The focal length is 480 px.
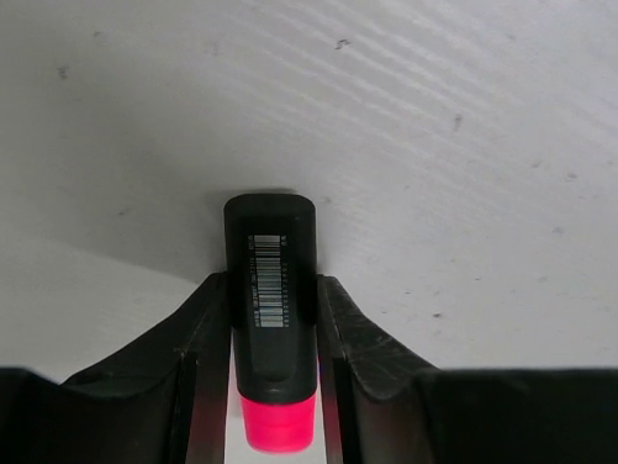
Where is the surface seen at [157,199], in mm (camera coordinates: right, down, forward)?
(-41, -9, 129)

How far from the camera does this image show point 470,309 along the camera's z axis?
0.171 metres

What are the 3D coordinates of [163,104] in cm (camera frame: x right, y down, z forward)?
(-3.5, -3.1, 11.4)

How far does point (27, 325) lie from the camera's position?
0.148 m

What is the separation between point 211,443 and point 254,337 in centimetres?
5.2

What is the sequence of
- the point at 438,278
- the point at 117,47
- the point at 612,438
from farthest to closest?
the point at 438,278 → the point at 117,47 → the point at 612,438

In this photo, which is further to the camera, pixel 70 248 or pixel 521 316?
pixel 521 316

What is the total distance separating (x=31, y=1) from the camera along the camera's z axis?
9.8cm

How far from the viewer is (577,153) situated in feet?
0.455

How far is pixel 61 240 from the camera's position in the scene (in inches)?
5.19

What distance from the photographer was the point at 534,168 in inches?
5.49

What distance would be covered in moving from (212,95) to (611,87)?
0.103 m

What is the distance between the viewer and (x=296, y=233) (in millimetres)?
130

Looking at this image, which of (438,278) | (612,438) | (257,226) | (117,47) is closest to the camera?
(612,438)

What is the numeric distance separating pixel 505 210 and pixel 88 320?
13.4 cm

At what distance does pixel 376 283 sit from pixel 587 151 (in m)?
0.072

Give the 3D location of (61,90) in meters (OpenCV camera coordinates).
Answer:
(-0.057, -0.033, 0.109)

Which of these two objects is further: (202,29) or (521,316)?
(521,316)

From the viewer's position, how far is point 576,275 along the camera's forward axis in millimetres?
168

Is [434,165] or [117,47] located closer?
[117,47]

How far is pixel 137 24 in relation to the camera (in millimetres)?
103

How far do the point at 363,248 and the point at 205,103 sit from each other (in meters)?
0.064
